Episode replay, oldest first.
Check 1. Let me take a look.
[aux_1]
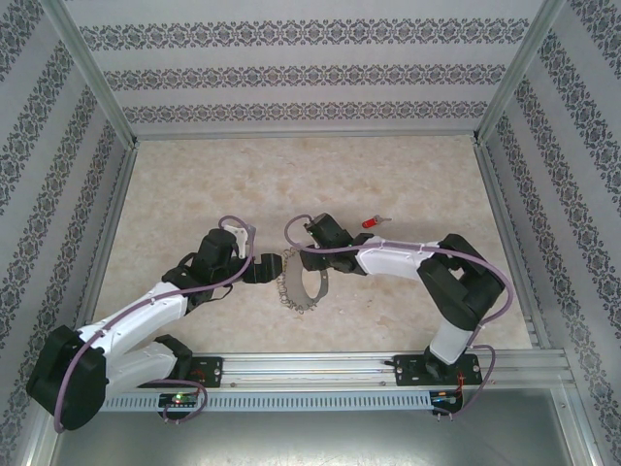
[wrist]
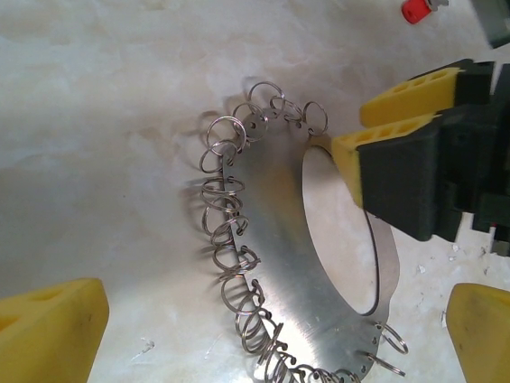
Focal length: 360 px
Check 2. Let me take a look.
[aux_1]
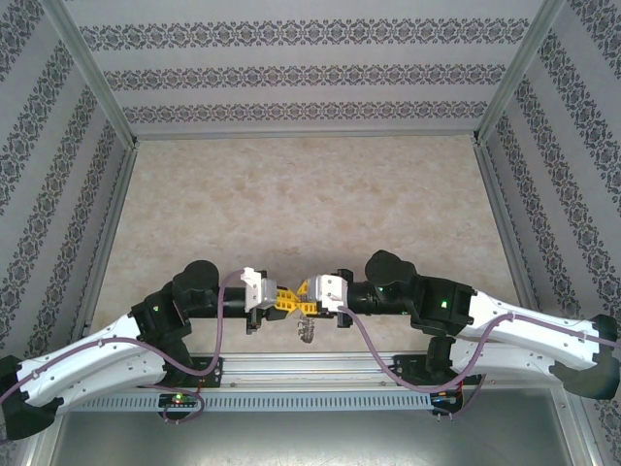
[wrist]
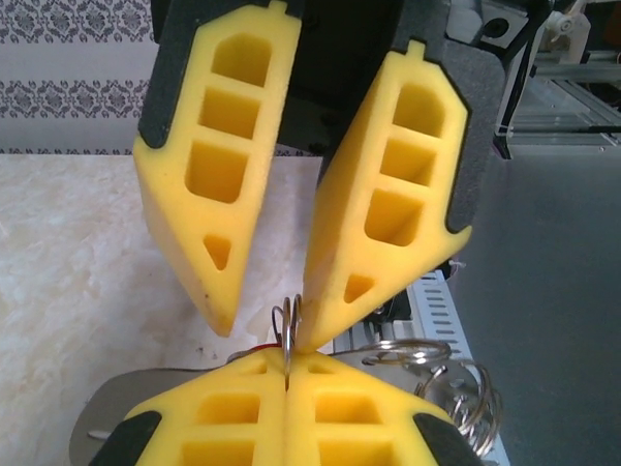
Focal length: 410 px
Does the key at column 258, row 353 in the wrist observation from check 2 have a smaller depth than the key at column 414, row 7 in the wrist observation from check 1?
yes
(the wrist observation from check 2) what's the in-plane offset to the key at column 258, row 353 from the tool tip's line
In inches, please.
left by 0.2 / up by 0.3
